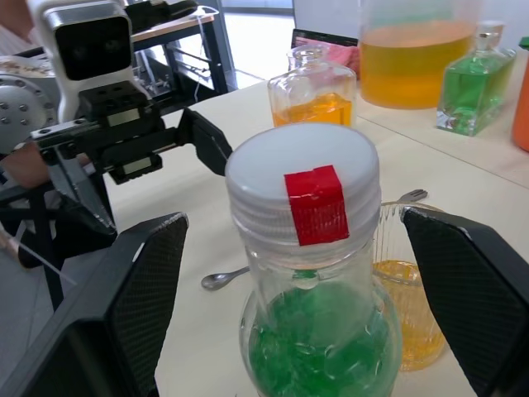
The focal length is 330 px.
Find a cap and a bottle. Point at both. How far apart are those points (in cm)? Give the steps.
Cap: at (279, 217), depth ≈ 6.9 cm
Bottle: at (316, 93), depth ≈ 36.7 cm
Offset across the image ≈ 13.4 cm
Depth offset = 36.7 − 6.9 = 29.8 cm
Distance = √(offset across the image² + depth offset²) = √(13.4² + 29.8²) = 32.7 cm
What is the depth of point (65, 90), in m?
0.205
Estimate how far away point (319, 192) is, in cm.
6.6
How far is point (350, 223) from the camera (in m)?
0.073
